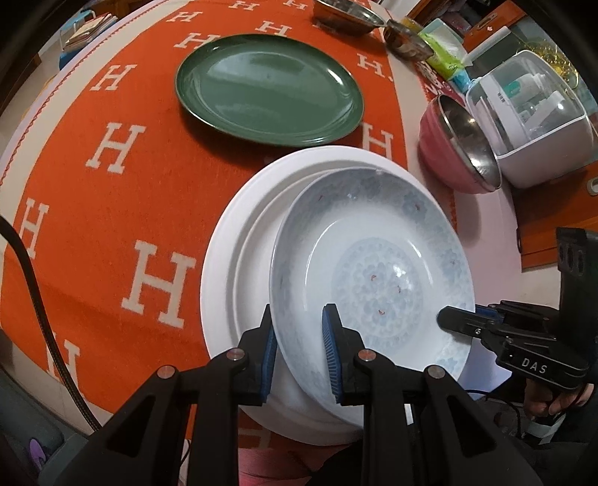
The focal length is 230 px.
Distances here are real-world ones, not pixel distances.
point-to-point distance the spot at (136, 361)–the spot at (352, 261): 161 mm
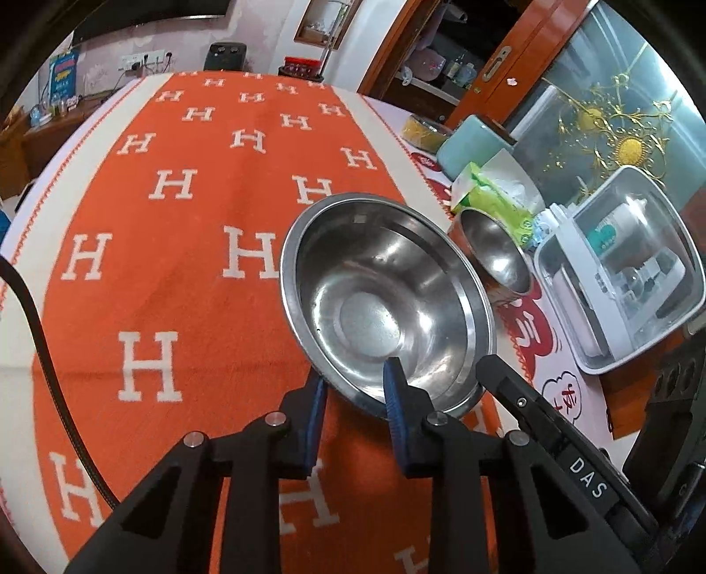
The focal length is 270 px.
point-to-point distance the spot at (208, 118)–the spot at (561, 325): 621 mm
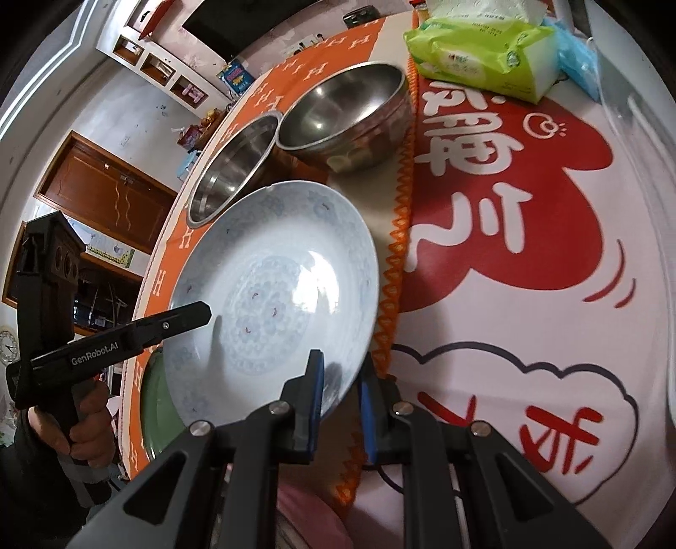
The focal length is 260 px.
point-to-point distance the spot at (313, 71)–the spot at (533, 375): 532 mm
